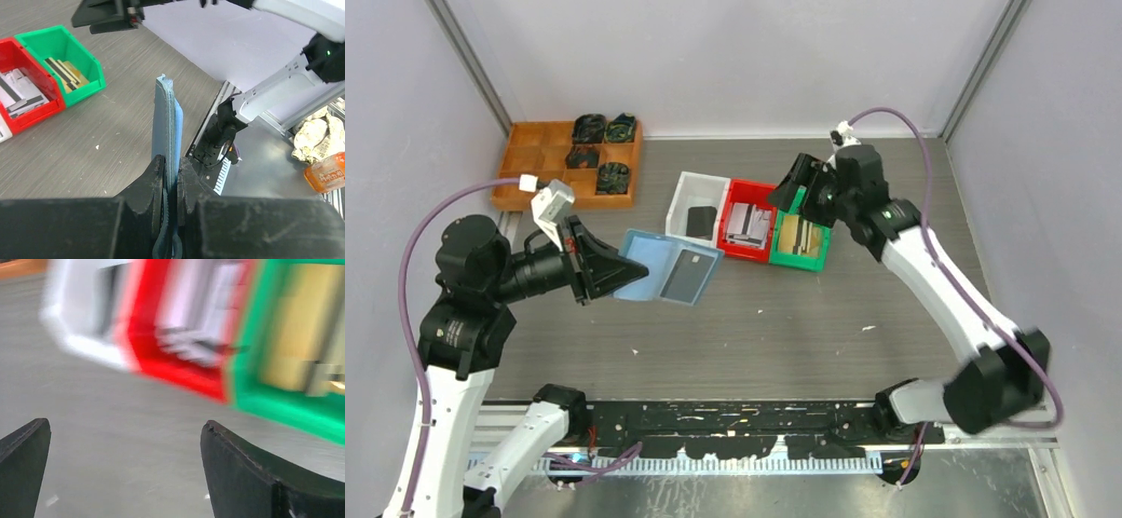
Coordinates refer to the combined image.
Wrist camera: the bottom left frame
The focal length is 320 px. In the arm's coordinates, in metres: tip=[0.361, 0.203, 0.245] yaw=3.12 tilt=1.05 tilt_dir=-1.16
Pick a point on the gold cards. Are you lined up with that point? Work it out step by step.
Gold cards: pixel (332, 344)
Where the gripper would land if lowered straight down: (246, 410)
Error right in the image ~ 0.070 m
Error up in the image ~ 0.060 m
Image right, in the arm's axes = (cos(yaw), sin(yaw)) = (cos(3.12), sin(3.12)) = (-1.000, 0.022)
Image up, in the arm's axes = (-sin(yaw), cos(yaw)) = (-0.022, -1.000)
Move = error right * image right + error up * image up = 0.070 * (-1.000, 0.022) + 0.060 * (-0.022, -1.000) = (-0.071, -0.058) m
Goal = tip + move = (0.361, 0.203) + (-0.071, -0.058) = (0.290, 0.145) m
Distance to move = sqrt((-0.071)**2 + (-0.058)**2) = 0.092 m
Lined up (within 0.02 m)? 0.092 >= 0.02, so no
